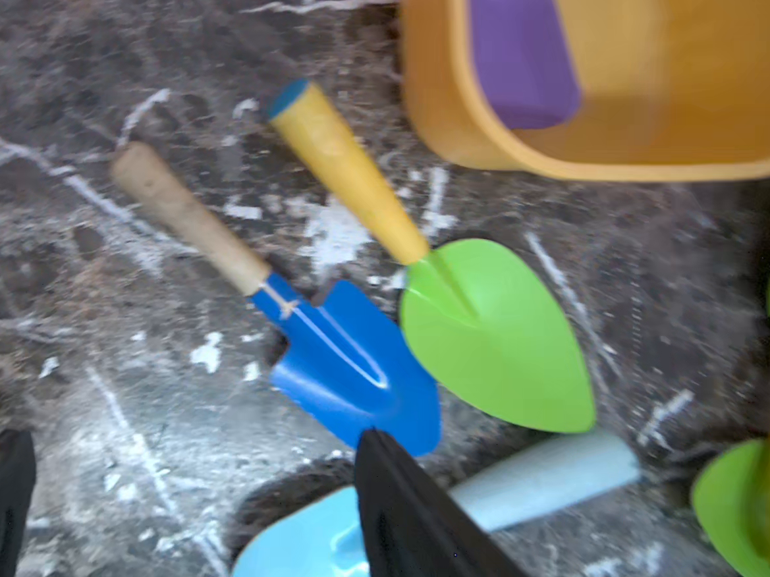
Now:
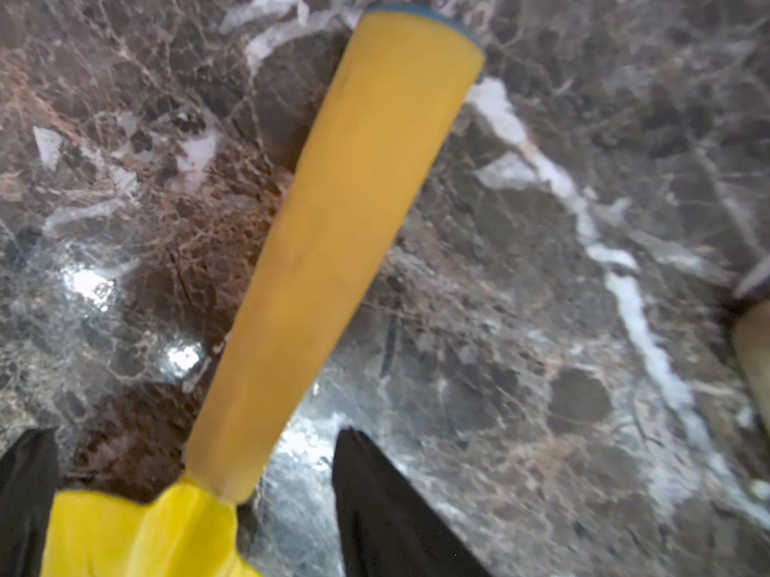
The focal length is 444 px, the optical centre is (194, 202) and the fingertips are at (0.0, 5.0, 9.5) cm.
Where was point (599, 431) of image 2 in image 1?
[104, 248]
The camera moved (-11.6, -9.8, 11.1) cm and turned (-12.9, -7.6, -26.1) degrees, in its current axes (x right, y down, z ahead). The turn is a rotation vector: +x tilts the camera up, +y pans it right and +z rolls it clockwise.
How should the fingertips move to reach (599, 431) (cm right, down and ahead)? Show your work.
Same point in image 1: (104, 248)
Lens distortion: small
With the camera's turn undone = (104, 248) rotated by (12.9, 7.6, 26.1) degrees = (173, 120)
Shift in x = 173 - 599 = -426 px
Pixels from centre = 173 - 194 = -21 px
Depth = (focal length * move right - pixels from centre * move ahead) / shift = (444 * (-11.6) - (-21) * 11.1) / (-426) = (-5150.4 - (-233.1)) / (-426) = -4917.3 / (-426) = 11.5 cm
Right of the camera ≈ 10.6 cm
Down from the camera ≈ 5.6 cm
Offset = (right, down, depth) - fingertips = (10.6, 5.6, 11.5) - (0.0, 5.0, 9.5) = (10.6, 0.6, 2.0) cm
Between the fingers? no
